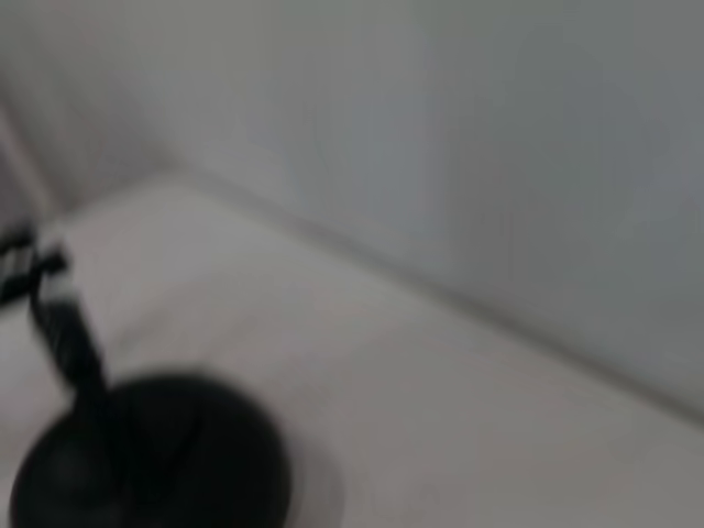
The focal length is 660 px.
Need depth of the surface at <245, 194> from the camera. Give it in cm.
Looks like 52.2 centimetres.
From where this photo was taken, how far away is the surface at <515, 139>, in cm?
Looks like 31.2 centimetres.
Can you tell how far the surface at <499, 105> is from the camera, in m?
That's 0.307 metres.
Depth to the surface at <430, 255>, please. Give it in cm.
Close to 40.5 centimetres.
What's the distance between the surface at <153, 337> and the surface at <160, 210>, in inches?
Somewhere around 6.4 inches.
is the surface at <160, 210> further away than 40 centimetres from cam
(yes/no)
Yes.
